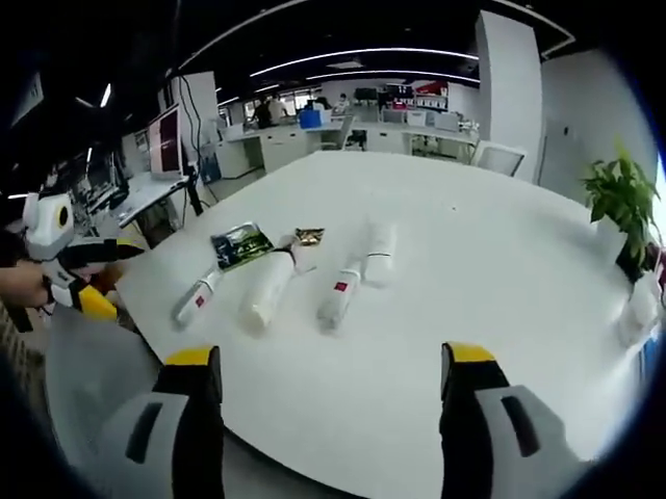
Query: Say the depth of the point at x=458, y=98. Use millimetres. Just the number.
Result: 3943
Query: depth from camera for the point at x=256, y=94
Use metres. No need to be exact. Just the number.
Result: 4.40
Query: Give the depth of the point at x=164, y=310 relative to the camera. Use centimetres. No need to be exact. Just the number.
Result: 30
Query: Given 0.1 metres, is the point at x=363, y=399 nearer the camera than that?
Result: no
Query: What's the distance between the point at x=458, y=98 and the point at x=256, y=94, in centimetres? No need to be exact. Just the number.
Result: 527
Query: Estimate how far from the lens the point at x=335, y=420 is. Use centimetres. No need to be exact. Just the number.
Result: 17
